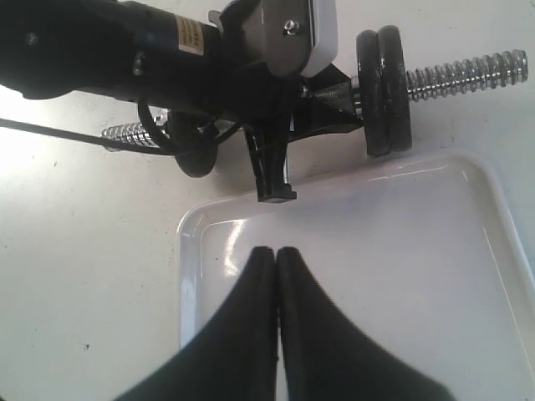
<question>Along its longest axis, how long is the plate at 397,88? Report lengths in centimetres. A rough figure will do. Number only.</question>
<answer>9</answer>
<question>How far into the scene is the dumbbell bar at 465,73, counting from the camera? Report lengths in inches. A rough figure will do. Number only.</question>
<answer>11</answer>
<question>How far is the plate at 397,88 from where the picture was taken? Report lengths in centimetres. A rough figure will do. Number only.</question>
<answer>27</answer>
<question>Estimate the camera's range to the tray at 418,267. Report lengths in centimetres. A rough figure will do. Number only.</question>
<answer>30</answer>
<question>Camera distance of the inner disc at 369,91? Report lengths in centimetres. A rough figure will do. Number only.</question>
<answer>28</answer>
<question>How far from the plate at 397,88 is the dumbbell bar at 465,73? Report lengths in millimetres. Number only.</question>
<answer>57</answer>
